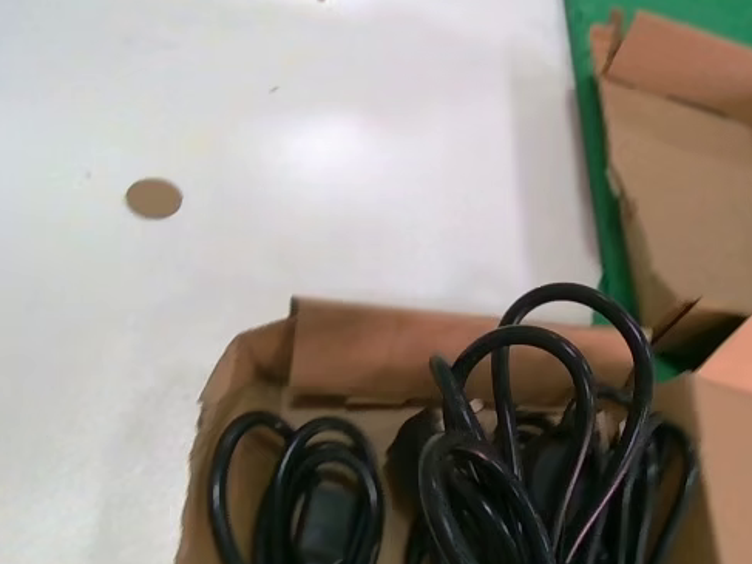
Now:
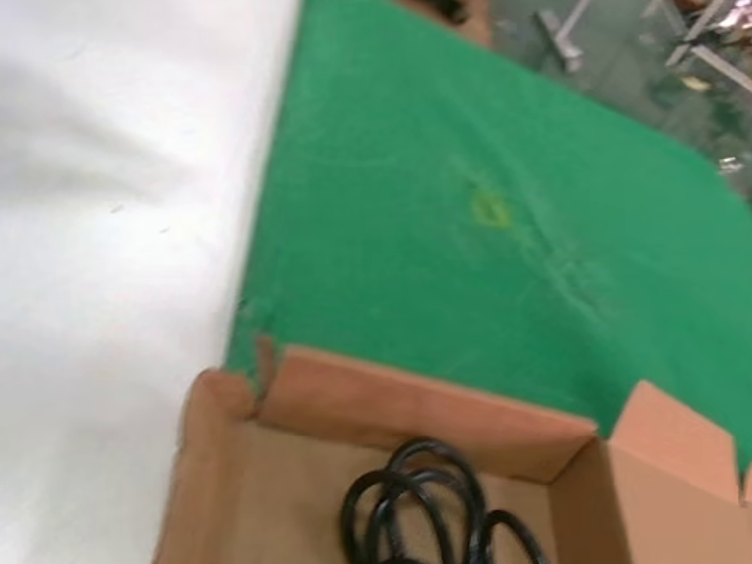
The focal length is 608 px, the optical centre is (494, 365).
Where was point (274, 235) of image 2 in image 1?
out of view
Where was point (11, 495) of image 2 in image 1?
[497, 104]
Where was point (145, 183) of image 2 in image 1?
out of view
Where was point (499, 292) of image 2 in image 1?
[728, 16]
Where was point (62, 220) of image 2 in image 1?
out of view
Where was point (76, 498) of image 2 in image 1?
[525, 109]
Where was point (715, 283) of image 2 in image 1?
out of view
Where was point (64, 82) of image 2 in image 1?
out of view
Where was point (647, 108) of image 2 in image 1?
out of view
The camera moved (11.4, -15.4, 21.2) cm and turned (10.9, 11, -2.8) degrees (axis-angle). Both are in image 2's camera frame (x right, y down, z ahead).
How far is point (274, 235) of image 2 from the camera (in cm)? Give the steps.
Same point in image 1: out of view, so can't triangulate
Depth: about 37.4 cm
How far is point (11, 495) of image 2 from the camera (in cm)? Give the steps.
Same point in image 1: (497, 104)
Lens distortion: too large to triangulate
Depth: about 23.5 cm
